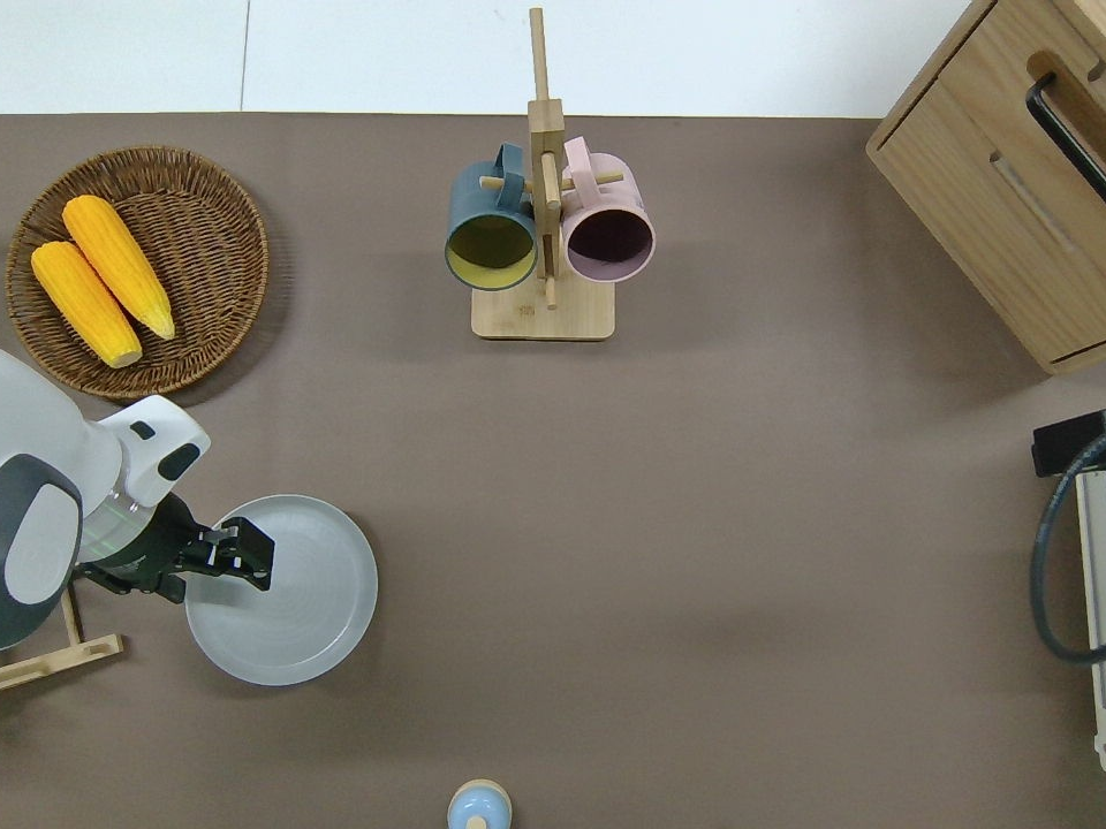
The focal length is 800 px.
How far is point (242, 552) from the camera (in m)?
0.657
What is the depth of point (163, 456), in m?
0.576
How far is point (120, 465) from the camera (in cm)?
55.3
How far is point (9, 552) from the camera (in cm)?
44.0
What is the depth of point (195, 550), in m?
0.648
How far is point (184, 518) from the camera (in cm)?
63.1
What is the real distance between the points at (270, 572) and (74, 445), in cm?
25.5
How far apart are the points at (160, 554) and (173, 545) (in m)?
0.011
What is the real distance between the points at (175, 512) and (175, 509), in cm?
0.3
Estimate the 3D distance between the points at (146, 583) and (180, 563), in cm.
5.2
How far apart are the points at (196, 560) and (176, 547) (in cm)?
4.3
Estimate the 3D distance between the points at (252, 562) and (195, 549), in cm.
4.8
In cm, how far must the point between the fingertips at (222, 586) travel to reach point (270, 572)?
5.2
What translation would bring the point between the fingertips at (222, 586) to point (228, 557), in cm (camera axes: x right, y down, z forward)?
3.0, -3.7, -5.7
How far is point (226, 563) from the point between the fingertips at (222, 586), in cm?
7.6
